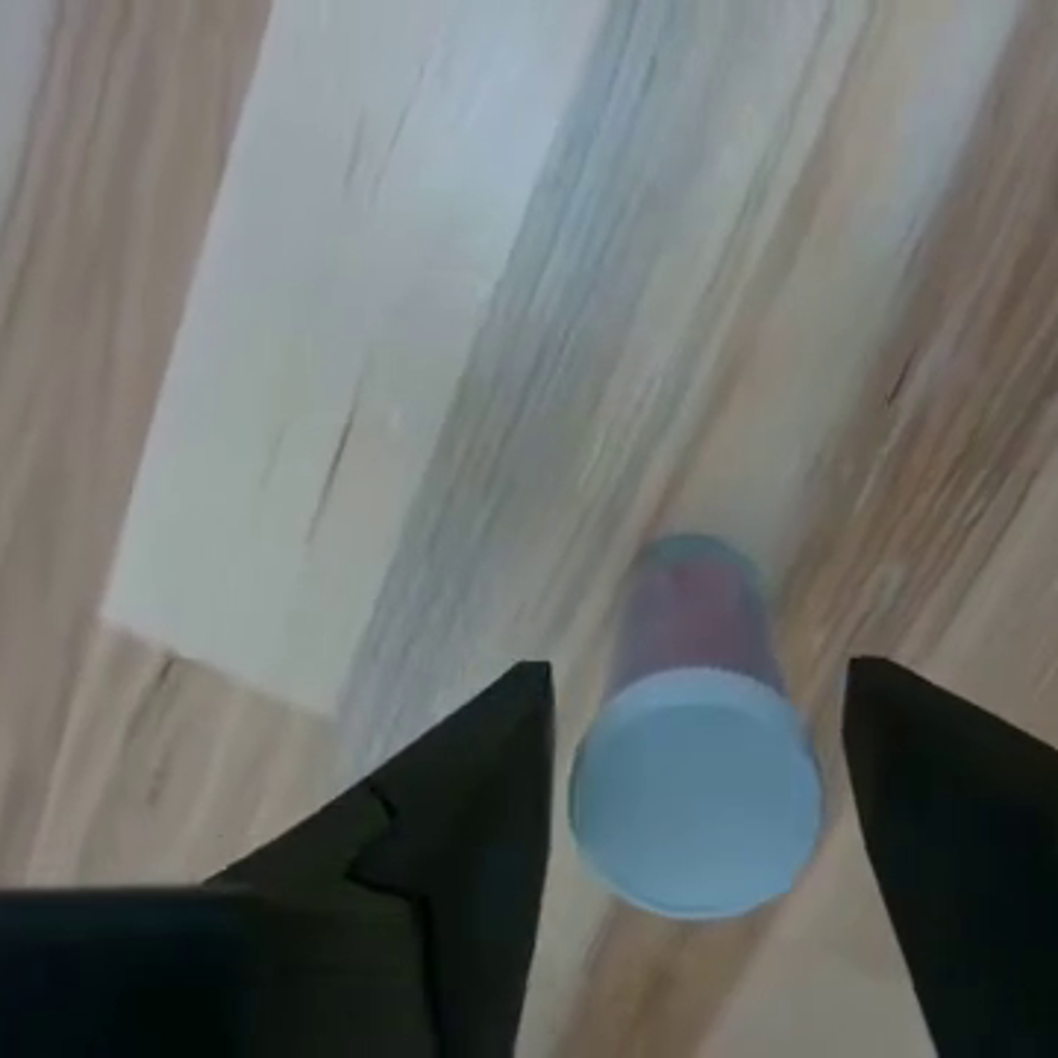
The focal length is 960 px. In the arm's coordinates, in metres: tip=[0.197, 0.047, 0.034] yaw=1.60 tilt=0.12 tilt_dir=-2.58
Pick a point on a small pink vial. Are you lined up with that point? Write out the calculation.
Small pink vial: at (692, 739)
Going straight down, the gripper lands at: (700, 705)
Offset right in the picture: about -0.002 m
Offset up in the picture: about 0.003 m
Picture right, in the arm's axes = (cos(yaw), sin(yaw)) = (cos(1.60), sin(1.60)) = (-0.029, 1.000)
Picture up, in the arm's axes = (-sin(yaw), cos(yaw)) = (-1.000, -0.029)
Move = offset right * picture right + offset up * picture up = -0.002 * (-0.029, 1.000) + 0.003 * (-1.000, -0.029) = (-0.003, -0.002) m
Target = tip + move = (0.197, 0.047) + (-0.003, -0.002) = (0.194, 0.045) m
Distance to move = sqrt((-0.003)^2 + (-0.002)^2) = 0.004 m
Lined up (within 0.02 m)? 0.004 < 0.02, so yes
